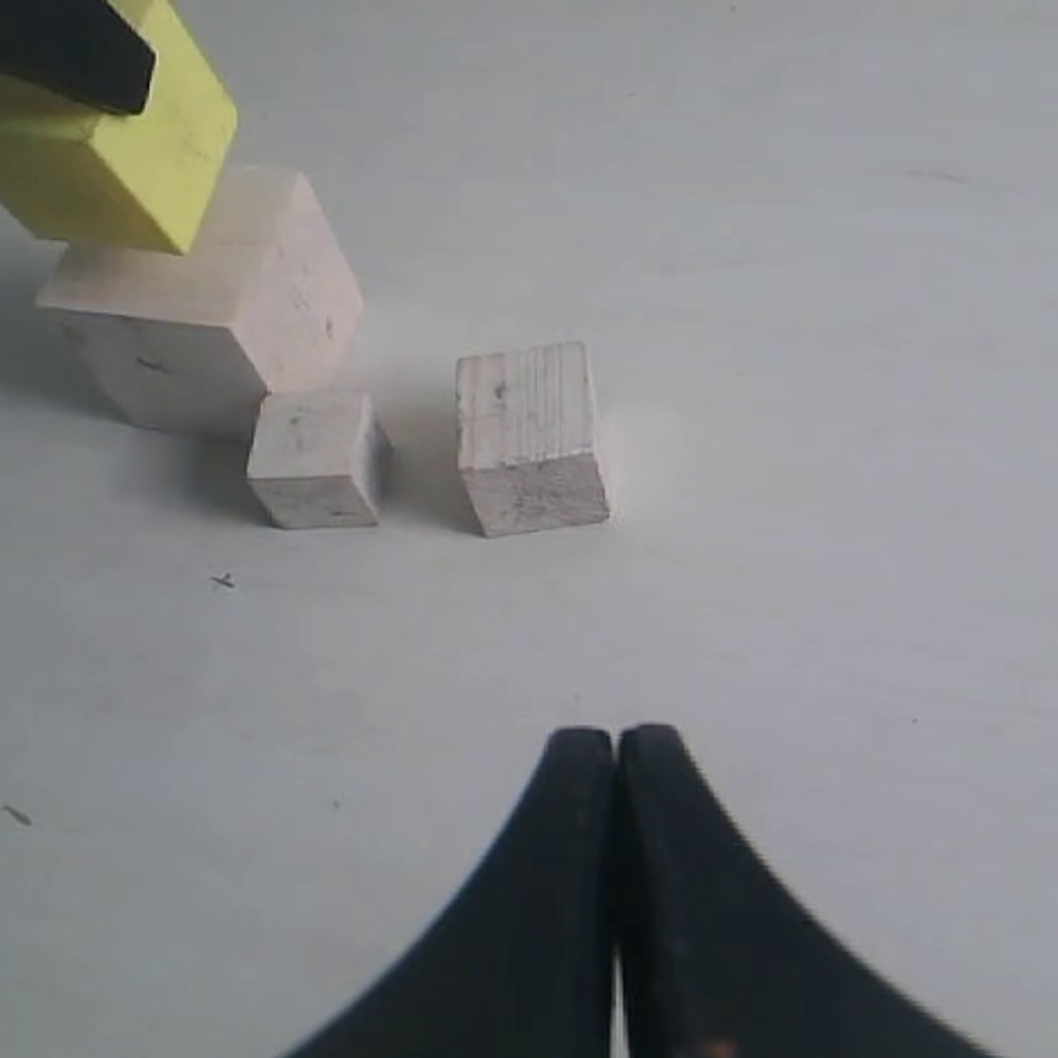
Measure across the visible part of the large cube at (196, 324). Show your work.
Actual size ≈ 10.7 cm
Edge pixels: (96, 374), (340, 254)
Size in pixels = √((340 − 96)² + (374 − 254)²) = 272 px
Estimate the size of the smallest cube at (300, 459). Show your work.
Actual size ≈ 5.4 cm
Edge pixels: (250, 459), (390, 459)
Size in pixels = 390 − 250 = 140 px
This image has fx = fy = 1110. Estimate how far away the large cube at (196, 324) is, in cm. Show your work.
Distance = focal length × actual size ÷ size in pixels = 1110 × 10.7 ÷ 272 = 43.7 cm
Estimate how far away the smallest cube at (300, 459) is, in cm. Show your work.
Distance = focal length × actual size ÷ size in pixels = 1110 × 5.4 ÷ 140 = 42.8 cm
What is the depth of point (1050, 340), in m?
0.439
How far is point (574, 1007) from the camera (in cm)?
7.0
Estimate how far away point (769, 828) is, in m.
0.358
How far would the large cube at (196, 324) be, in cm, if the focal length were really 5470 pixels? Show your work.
Distance = focal length × actual size ÷ size in pixels = 5470 × 10.7 ÷ 272 = 215.2 cm
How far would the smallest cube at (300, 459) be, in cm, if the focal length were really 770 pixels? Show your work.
Distance = focal length × actual size ÷ size in pixels = 770 × 5.4 ÷ 140 = 29.7 cm
